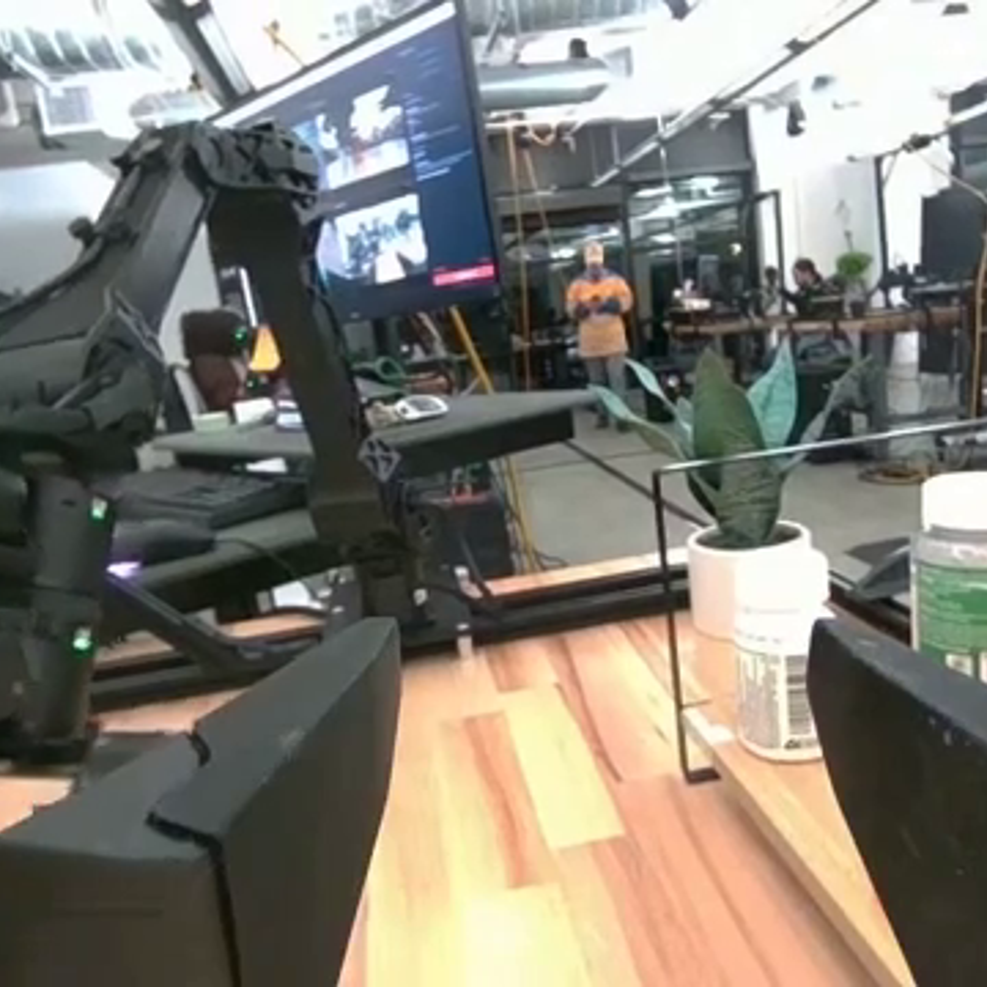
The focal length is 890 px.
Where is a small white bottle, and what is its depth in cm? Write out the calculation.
Location: (785, 590)
Opposite edges: (784, 557), (784, 760)
Apparent size = 760 - 557 = 203 px
Real size ~ 9.7 cm
Depth = focal length * real size / apparent size = 890 * 9.7 / 203 = 42.5 cm
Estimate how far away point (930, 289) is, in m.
3.872
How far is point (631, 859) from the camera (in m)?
0.434
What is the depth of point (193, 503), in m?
1.100
